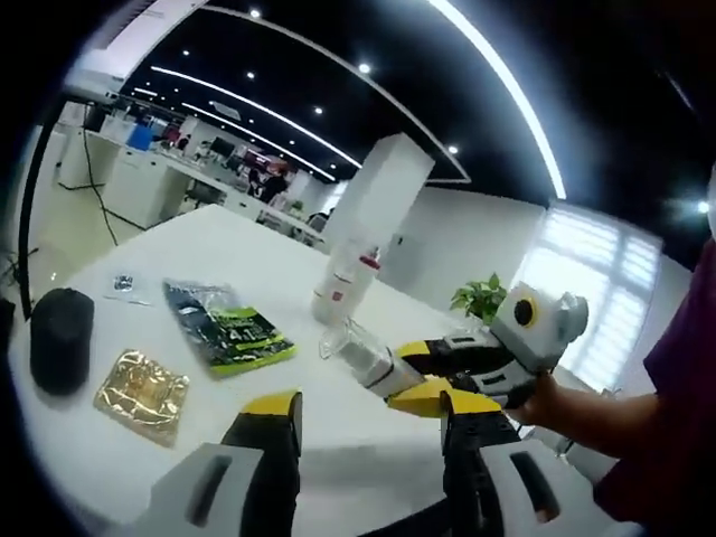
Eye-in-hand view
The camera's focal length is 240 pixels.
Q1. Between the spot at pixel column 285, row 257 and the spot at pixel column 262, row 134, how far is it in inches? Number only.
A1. 232

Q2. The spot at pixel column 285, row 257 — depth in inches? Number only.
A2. 26

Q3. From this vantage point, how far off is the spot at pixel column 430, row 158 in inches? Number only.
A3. 117

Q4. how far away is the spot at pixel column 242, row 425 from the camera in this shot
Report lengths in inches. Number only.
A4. 3

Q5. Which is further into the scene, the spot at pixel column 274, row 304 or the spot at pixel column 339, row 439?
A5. spot at pixel column 274, row 304

